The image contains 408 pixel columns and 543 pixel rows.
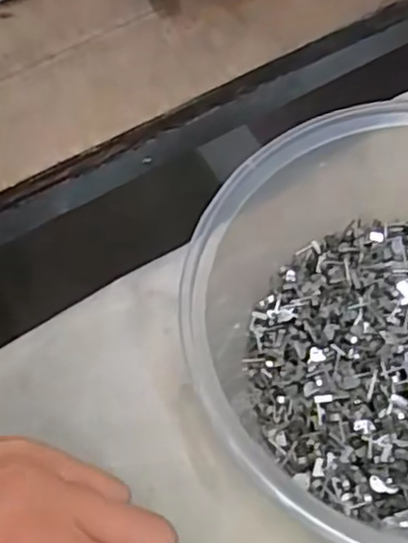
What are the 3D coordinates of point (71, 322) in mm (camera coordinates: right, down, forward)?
(-53, 21, 281)

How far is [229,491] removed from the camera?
241 mm

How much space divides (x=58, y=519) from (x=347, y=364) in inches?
4.07

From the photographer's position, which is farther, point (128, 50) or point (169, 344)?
point (128, 50)

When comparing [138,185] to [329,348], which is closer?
[329,348]

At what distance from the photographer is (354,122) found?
0.735 feet

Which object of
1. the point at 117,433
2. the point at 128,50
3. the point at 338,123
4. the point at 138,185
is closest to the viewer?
the point at 338,123

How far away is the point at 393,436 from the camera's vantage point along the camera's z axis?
0.728ft

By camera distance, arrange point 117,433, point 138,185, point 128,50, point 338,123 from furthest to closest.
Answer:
point 138,185, point 128,50, point 117,433, point 338,123

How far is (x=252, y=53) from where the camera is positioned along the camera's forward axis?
294 millimetres

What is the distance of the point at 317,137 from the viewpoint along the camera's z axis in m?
0.223

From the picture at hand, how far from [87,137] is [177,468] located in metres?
0.132

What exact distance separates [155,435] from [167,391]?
17 millimetres

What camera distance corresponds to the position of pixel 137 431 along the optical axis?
0.255 m

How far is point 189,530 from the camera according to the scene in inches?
9.34

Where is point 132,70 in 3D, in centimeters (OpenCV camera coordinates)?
(-3.0, -8.4, 29.4)

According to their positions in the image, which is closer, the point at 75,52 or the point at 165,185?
the point at 75,52

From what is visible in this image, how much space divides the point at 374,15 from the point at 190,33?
80mm

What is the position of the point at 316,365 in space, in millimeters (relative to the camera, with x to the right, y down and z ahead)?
(38, 32, 236)

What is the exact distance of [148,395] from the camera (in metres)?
0.261

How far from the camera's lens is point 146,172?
1.143ft

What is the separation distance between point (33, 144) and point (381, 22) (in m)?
0.160
